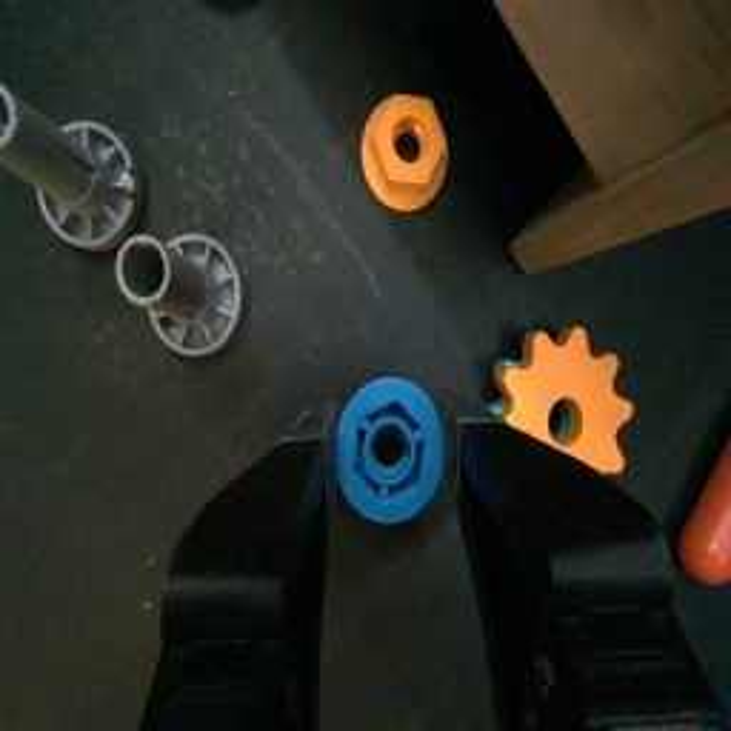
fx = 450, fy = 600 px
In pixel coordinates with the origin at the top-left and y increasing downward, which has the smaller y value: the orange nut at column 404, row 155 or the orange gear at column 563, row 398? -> the orange nut
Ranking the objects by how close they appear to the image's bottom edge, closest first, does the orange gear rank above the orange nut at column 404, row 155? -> yes
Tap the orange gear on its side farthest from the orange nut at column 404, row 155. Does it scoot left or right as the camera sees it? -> left
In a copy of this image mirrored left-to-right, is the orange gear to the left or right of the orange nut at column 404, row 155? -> left
